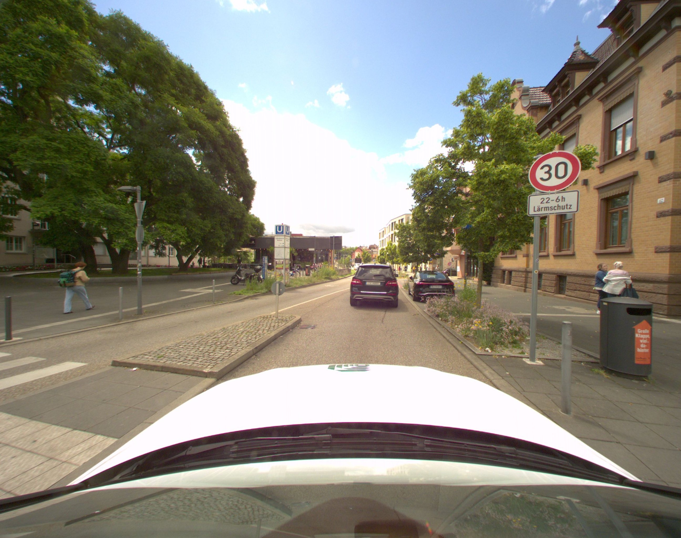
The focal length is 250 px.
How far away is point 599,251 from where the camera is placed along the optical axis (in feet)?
33.1

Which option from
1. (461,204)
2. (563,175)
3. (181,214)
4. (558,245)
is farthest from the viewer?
(181,214)

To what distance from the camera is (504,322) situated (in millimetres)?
5162

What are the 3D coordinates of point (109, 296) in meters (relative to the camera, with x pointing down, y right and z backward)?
(1.23, -10.13, -10.94)

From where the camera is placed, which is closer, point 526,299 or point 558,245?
point 526,299

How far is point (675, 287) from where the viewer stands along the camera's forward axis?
756cm

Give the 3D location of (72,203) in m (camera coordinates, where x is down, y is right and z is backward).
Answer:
(-2.89, -12.47, -11.64)

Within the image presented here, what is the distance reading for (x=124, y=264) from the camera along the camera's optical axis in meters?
20.2

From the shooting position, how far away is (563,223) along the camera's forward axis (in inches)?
499

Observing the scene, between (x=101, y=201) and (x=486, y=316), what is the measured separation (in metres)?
16.6

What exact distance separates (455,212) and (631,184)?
682 cm

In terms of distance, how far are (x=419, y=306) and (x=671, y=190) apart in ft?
26.9

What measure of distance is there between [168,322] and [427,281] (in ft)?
32.0

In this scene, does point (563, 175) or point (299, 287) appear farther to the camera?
point (299, 287)

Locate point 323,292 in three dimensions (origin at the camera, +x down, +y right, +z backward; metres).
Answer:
(1.45, -1.32, -14.98)

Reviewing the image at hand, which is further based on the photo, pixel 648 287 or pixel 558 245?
pixel 558 245

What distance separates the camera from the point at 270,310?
9.09 meters

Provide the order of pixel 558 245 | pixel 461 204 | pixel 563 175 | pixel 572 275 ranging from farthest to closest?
pixel 558 245 > pixel 572 275 > pixel 461 204 > pixel 563 175

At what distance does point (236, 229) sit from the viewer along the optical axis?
67.6 feet

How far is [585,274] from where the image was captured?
10818mm

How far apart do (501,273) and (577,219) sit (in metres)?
8.08

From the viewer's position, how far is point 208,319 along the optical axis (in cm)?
767

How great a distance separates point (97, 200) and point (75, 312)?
6.86 m
